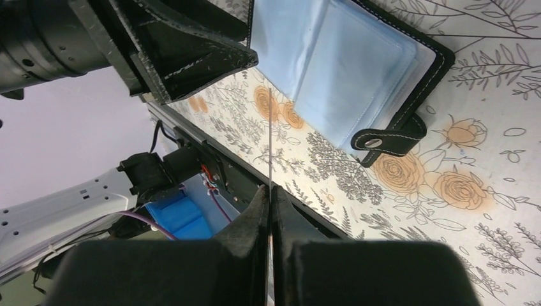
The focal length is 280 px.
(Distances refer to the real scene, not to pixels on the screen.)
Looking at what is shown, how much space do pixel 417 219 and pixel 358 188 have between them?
0.05 metres

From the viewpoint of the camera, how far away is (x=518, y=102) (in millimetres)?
125

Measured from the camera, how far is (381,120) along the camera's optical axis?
17.7 cm

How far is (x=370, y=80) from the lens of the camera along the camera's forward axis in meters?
0.17

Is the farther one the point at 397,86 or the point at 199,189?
the point at 199,189

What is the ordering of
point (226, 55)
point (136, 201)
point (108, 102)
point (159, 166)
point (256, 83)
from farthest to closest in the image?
point (108, 102) → point (159, 166) → point (136, 201) → point (256, 83) → point (226, 55)

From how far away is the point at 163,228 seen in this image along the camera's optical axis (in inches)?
30.70

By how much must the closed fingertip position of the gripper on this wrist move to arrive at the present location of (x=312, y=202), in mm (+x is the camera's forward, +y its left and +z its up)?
(160, -45, -34)

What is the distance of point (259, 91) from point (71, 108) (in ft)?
1.95

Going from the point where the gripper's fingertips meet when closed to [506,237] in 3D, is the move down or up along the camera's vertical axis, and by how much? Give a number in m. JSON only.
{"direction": "down", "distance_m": 0.029}

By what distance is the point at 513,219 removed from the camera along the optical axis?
0.15m

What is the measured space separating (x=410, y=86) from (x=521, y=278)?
0.13m

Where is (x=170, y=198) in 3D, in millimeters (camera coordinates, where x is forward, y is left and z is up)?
(861, 320, -133)

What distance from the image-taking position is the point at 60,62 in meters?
0.19

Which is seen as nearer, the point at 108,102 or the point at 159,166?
the point at 159,166

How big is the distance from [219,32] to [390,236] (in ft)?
0.76

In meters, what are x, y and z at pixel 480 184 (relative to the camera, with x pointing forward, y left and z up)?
(0.156, -0.119, -0.016)

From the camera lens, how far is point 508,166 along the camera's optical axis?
14.0 cm

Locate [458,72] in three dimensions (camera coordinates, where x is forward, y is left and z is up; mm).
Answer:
(138, -94, 42)

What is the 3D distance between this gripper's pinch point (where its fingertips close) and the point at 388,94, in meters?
0.09

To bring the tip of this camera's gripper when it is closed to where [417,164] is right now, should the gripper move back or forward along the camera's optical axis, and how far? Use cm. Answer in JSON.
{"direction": "forward", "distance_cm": 3.3}

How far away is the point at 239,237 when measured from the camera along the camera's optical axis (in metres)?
0.08

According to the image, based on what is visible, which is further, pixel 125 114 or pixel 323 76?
pixel 125 114

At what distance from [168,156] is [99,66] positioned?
340mm

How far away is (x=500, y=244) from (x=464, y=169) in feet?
0.17

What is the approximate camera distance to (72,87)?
636 mm

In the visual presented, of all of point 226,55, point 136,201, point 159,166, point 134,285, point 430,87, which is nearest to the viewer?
point 134,285
